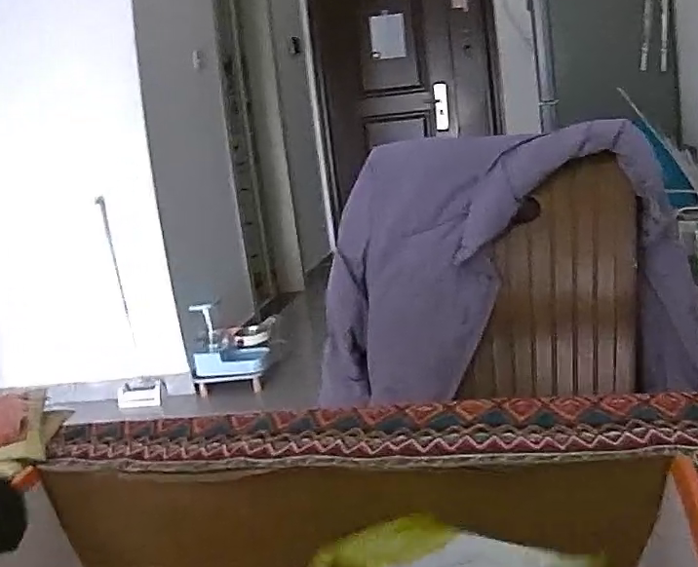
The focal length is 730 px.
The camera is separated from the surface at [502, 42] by 4349 mm.
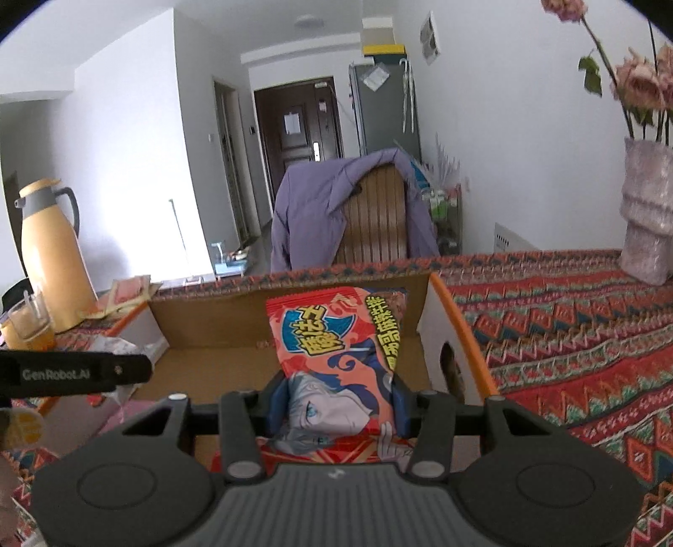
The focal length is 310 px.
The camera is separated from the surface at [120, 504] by 37 mm.
